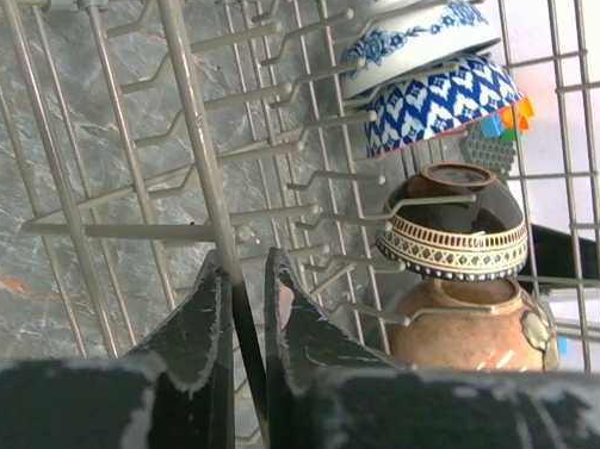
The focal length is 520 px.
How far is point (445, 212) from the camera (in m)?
0.359
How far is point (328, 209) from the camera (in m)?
0.424
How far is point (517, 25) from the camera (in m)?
0.610
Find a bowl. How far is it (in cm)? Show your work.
Location: (457, 239)
Edges: (392, 216), (525, 227)
Apparent span = sqrt((525 - 392)^2 + (227 - 216)^2) = 133 px
Actual span: about 9.2 cm
Depth = focal length * actual span / apparent span = 520 * 9.2 / 133 = 36.0 cm
